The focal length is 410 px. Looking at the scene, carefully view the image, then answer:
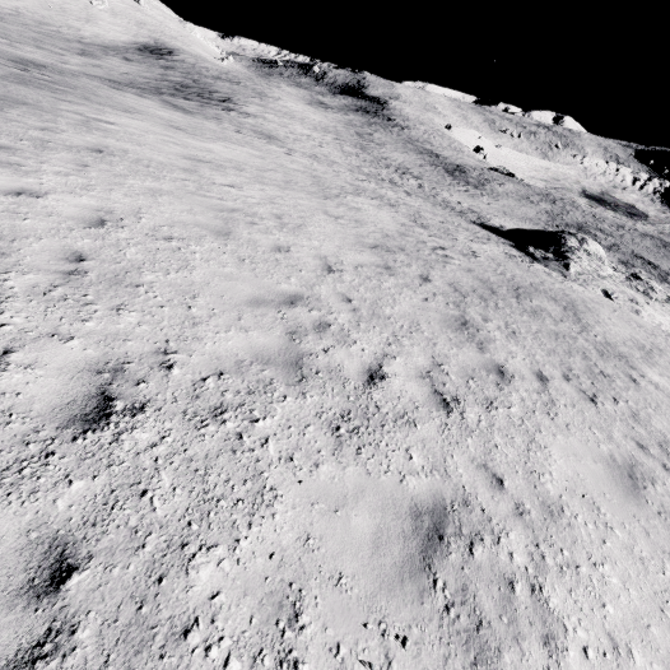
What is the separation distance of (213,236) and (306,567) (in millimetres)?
6321

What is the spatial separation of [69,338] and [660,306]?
3193 centimetres

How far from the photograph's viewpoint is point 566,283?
799 inches

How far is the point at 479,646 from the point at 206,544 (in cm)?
216

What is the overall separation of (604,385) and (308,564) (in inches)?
339

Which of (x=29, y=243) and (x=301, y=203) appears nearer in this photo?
(x=29, y=243)

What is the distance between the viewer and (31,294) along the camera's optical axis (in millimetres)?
4488

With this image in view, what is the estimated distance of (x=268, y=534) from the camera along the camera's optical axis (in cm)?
314

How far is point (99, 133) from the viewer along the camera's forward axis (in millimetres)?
10765

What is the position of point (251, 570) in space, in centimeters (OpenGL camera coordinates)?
(-57, -164, -287)

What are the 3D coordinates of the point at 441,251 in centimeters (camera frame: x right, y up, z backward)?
(397, 309, -1492)

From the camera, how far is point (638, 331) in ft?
54.3

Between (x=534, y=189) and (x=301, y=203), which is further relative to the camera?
(x=534, y=189)

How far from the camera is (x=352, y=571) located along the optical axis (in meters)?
3.12

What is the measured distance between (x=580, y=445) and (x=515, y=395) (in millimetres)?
1192

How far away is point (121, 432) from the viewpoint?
346cm

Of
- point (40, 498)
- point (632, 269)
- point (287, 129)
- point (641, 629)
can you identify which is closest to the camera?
point (40, 498)

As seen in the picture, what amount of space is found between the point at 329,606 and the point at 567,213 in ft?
218

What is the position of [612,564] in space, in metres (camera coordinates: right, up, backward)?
(2.97, -2.46, -4.21)

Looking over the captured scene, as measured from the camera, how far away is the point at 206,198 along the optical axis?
9647 millimetres

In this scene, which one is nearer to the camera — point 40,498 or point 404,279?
point 40,498

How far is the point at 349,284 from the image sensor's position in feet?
27.4

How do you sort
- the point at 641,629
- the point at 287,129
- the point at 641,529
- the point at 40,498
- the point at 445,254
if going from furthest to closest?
the point at 287,129 > the point at 445,254 > the point at 641,529 > the point at 641,629 > the point at 40,498
